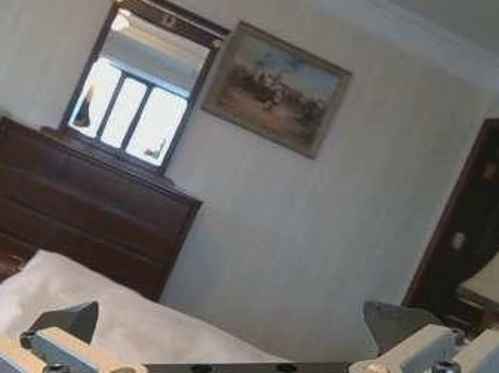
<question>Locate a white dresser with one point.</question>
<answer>I can't see the white dresser here.</answer>
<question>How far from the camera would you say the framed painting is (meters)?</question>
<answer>roughly 3.71 m</answer>
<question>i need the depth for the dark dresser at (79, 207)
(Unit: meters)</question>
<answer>roughly 3.16 m</answer>
